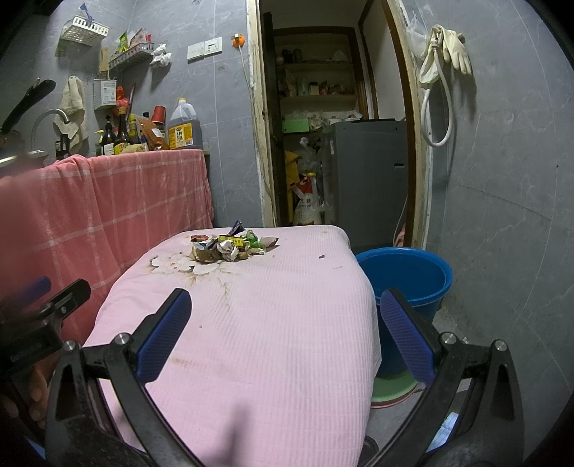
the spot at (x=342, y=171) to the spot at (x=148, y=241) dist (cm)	104.1
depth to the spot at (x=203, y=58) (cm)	72.1
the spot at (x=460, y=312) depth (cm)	66.7
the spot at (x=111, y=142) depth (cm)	67.4
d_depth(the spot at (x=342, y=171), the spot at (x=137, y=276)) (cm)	85.0
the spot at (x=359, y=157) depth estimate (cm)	116.3
